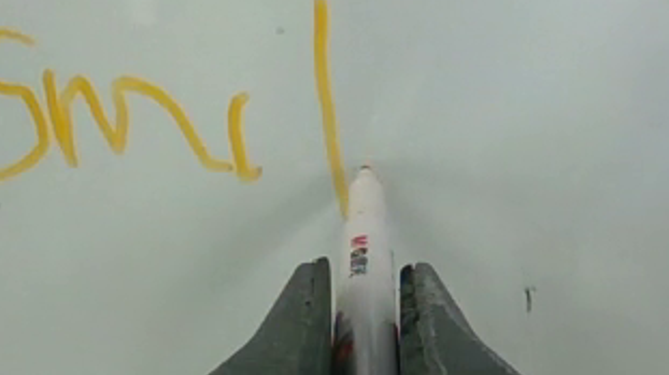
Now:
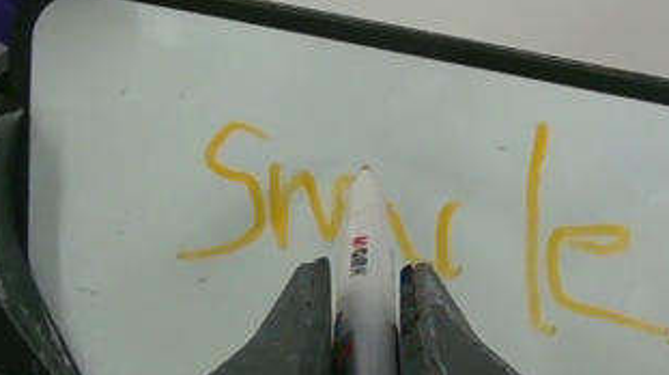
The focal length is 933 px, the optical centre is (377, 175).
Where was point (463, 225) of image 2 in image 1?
[254, 118]
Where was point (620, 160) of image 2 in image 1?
[411, 31]
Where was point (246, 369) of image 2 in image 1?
on the gripper
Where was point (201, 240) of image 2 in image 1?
out of view
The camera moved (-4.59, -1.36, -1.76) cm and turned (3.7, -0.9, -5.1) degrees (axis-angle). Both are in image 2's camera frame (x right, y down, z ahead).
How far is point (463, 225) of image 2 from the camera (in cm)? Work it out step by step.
In image 1: (254, 118)
Lens distortion: small
Without the rotation = (254, 118) rotated by (-3.7, 0.9, 5.1) degrees = (272, 168)
Shift in x = 272 − 463 = -191 px
Pixels from centre = 272 − 377 = -105 px
Depth = (focal length × move right − pixels from centre × move ahead) / shift = (933 × (-4.59) − (-105) × (-1.76)) / (-191) = (-4282.47 − 184.8) / (-191) = -4467.27 / (-191) = 23.4 cm
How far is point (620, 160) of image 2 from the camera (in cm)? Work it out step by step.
In image 1: (411, 31)
Lens distortion: small
Without the rotation = (411, 31) rotated by (-3.7, 0.9, 5.1) degrees = (435, 96)
Shift in x = 435 − 620 = -185 px
Pixels from centre = 435 − 377 = 58 px
Depth = (focal length × move right − pixels from centre × move ahead) / shift = (933 × (-4.59) − 58 × (-1.76)) / (-185) = (-4282.47 − (-102.08)) / (-185) = -4180.39 / (-185) = 22.6 cm
